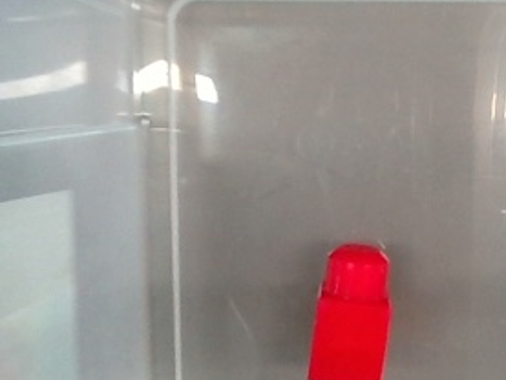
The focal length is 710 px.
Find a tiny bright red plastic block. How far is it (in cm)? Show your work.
Pixel: (351, 318)
Edges: (316, 311), (391, 320)
Size in pixels = sqrt((391 - 316)**2 + (320 - 311)**2) = 76 px
Physical size ~ 3.1 cm
Depth = focal length * physical size / size in pixels = 710 * 3.1 / 76 = 29.0 cm
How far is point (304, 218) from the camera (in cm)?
32.9
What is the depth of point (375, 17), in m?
0.320
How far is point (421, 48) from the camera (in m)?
0.321
